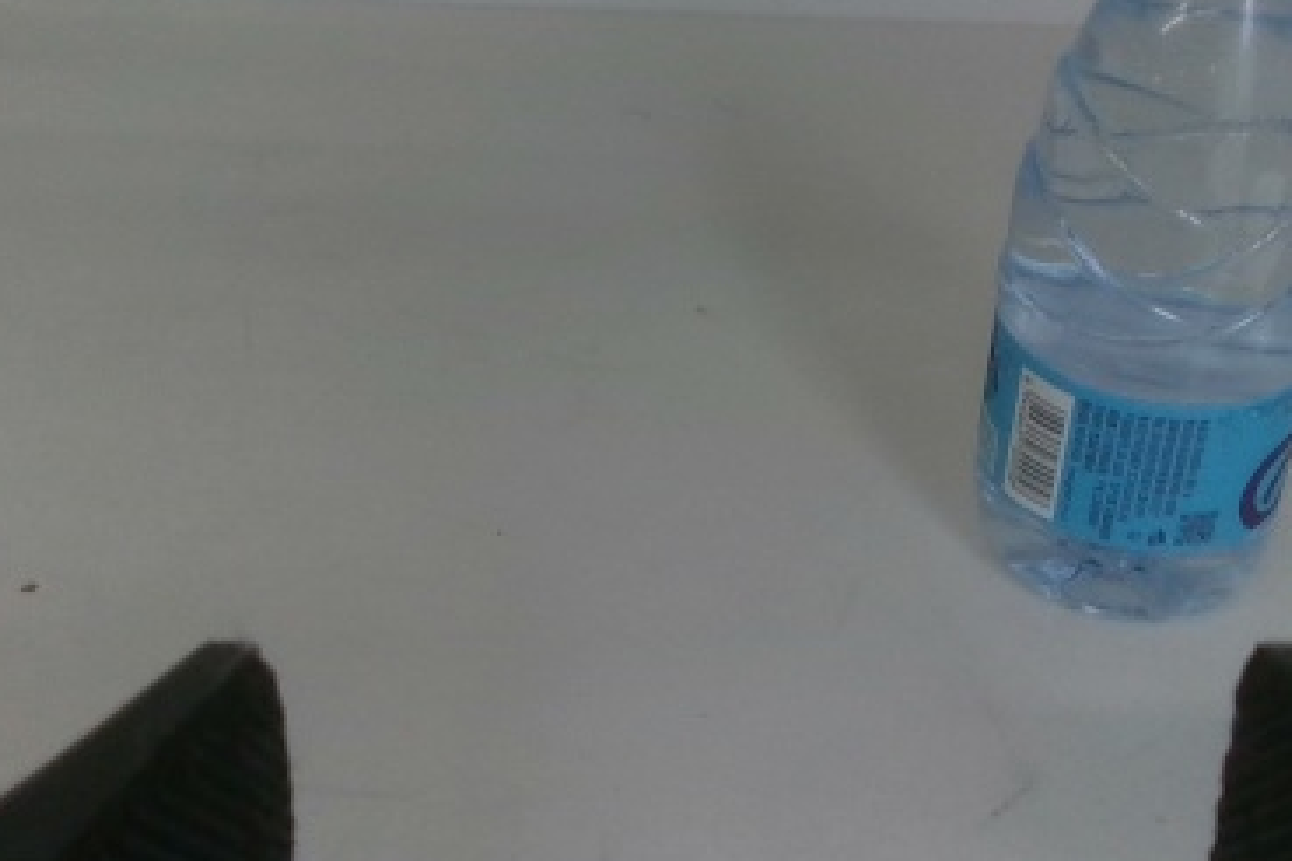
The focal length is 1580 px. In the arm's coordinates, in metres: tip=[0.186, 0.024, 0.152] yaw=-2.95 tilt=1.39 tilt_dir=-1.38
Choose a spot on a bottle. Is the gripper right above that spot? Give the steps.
Bottle: pixel (1181, 215)
Going straight down, the gripper lands: below the image
Gap right in the image ≈ 0.086 m
Gap up in the image ≈ 0.178 m
Image right, in the arm's axes = (cos(yaw), sin(yaw)) = (cos(-2.95), sin(-2.95)) = (-0.982, -0.190)
Image up, in the arm's axes = (-sin(yaw), cos(yaw)) = (0.190, -0.982)
Move = gap right × image right + gap up × image up = 0.086 × (-0.982, -0.190) + 0.178 × (0.190, -0.982) = (-0.051, -0.191) m
New position = tip + move = (0.186, 0.024) + (-0.051, -0.191) = (0.135, -0.167) m
Length of the move = √((-0.051)² + (-0.191)²) = 0.198 m
Lined up (within 0.02 m)? 0.198 ≥ 0.02, so no
